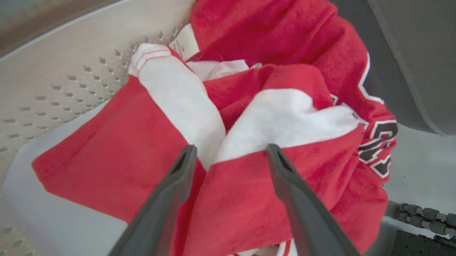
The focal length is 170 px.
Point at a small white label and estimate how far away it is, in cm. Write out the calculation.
Location: (183, 43)
Opposite edges: (178, 33), (197, 53)
Apparent size = sqrt((197 - 178)^2 + (53 - 33)^2) = 28 px
Physical size: about 2.4 cm
Depth = focal length * physical size / apparent size = 170 * 2.4 / 28 = 14.6 cm
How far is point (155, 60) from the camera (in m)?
0.127
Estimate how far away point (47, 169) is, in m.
0.123
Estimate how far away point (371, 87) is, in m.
0.127
